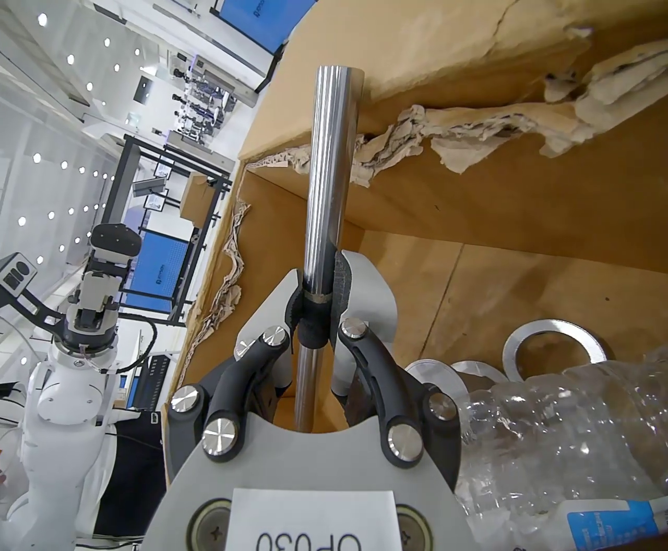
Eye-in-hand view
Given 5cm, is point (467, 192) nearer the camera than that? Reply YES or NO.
NO.
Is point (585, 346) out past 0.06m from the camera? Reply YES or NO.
YES.
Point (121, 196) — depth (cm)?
118.0
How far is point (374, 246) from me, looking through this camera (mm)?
272
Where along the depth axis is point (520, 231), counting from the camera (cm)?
13.2
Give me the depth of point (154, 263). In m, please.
3.020
